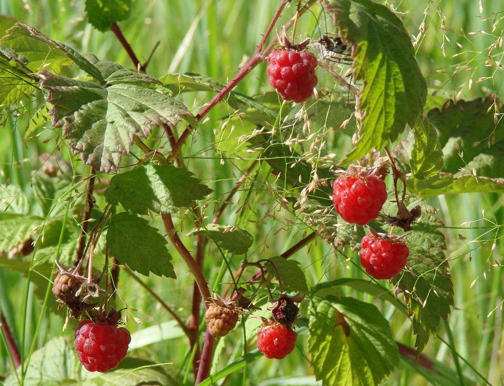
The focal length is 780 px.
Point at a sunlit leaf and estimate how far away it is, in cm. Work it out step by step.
Location: (106, 115)
Edges: (49, 112), (195, 123)
Size in the image = sqrt((195 - 49)**2 + (123 - 112)**2) = 146 px
True size ~ 3.9 cm
Depth = focal length * true size / size in the image = 780 * 3.9 / 146 = 20.8 cm
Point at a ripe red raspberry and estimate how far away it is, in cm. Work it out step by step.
Location: (101, 345)
Edges: (73, 342), (127, 347)
Size in the image = sqrt((127 - 73)**2 + (347 - 342)**2) = 54 px
True size ~ 1.6 cm
Depth = focal length * true size / size in the image = 780 * 1.6 / 54 = 23.1 cm
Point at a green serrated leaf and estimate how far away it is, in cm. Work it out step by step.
Location: (426, 276)
Edges: (423, 348), (425, 202)
Size in the image = sqrt((425 - 423)**2 + (348 - 202)**2) = 146 px
True size ~ 4.6 cm
Depth = focal length * true size / size in the image = 780 * 4.6 / 146 = 24.6 cm
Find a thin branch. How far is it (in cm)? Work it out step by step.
Location: (86, 216)
Edges: (75, 264), (93, 168)
Size in the image = sqrt((93 - 75)**2 + (264 - 168)**2) = 98 px
True size ~ 3.2 cm
Depth = focal length * true size / size in the image = 780 * 3.2 / 98 = 25.5 cm
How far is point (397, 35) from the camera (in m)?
0.21
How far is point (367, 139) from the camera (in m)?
0.20
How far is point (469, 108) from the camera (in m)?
0.29
